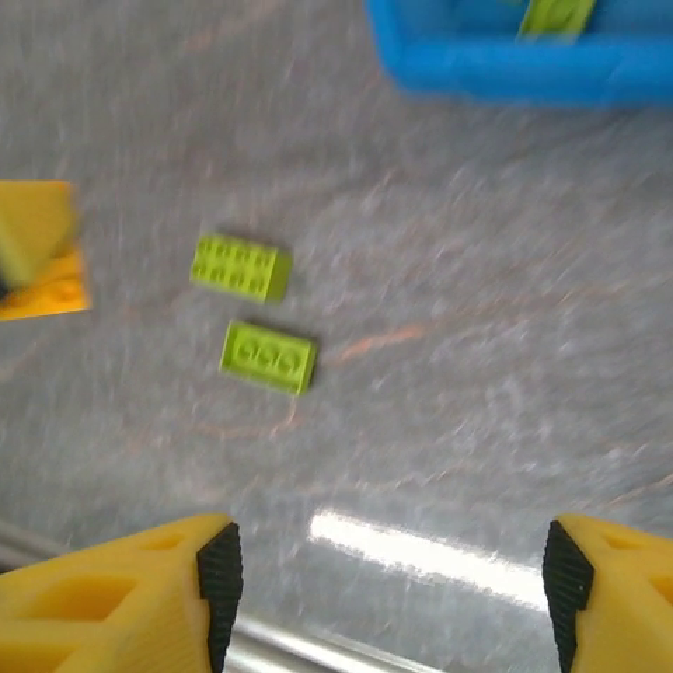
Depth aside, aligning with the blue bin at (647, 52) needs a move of 10.8 cm to the right and 7.8 cm up.
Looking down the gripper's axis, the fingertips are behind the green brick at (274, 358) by 23.6 cm.
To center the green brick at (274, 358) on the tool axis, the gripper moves 7.4 cm to the left and 9.4 cm down.
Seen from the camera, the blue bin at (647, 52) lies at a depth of 22.9 cm.
